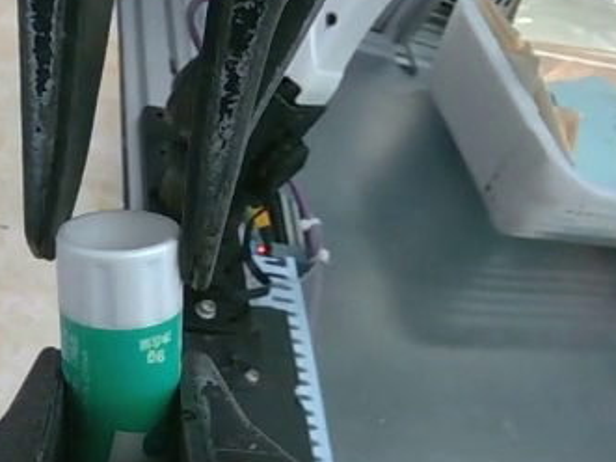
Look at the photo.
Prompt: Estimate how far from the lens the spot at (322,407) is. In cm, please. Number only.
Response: 54.3

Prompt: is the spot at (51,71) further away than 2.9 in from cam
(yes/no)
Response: yes

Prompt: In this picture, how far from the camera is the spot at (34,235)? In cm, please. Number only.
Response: 11.9

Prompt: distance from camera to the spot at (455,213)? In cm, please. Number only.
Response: 75.0

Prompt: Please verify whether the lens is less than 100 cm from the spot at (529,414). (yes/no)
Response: yes

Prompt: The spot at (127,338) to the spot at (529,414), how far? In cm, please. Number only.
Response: 56.9

